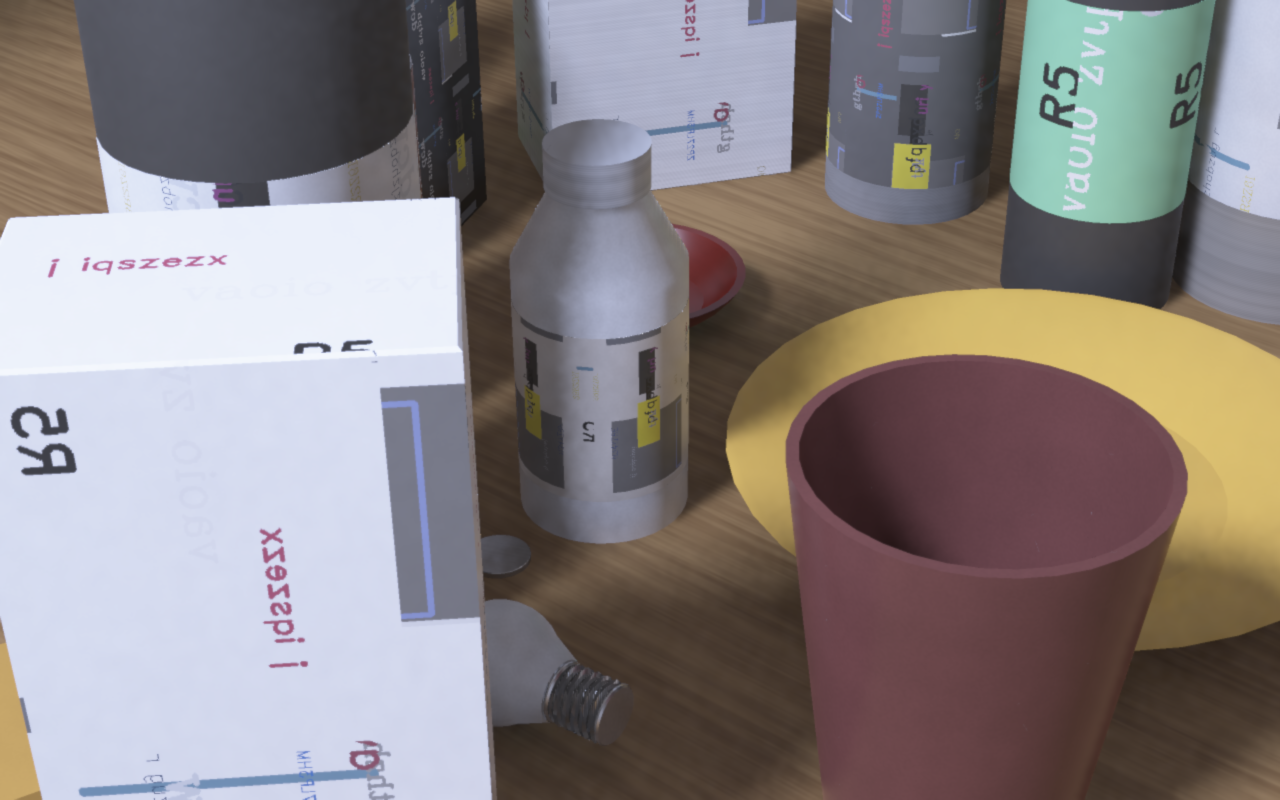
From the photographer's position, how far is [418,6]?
684 mm

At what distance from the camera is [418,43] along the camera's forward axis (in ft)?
2.260

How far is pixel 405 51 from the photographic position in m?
0.469

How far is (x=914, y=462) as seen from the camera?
0.477 m

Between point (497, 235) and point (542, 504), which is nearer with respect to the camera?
point (542, 504)

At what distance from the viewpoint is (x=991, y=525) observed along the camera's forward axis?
0.484m

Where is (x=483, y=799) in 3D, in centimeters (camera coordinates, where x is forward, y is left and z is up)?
(41.1, 3.2, -8.3)

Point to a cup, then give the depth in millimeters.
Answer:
(961,638), 409 millimeters

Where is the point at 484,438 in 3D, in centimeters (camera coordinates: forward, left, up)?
(63.2, 5.0, -1.2)

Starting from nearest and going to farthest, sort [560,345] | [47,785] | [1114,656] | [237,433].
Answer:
[237,433] < [47,785] < [1114,656] < [560,345]

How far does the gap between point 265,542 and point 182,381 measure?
1.49 inches

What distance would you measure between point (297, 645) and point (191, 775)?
4.0 centimetres

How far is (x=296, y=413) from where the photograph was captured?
357 millimetres

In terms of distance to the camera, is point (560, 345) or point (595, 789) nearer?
point (595, 789)

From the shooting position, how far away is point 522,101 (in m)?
0.801

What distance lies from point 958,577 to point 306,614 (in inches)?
5.10

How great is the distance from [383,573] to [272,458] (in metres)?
0.033

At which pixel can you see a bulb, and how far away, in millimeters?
(548, 678), 497 millimeters

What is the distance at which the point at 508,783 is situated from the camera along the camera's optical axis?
499 millimetres
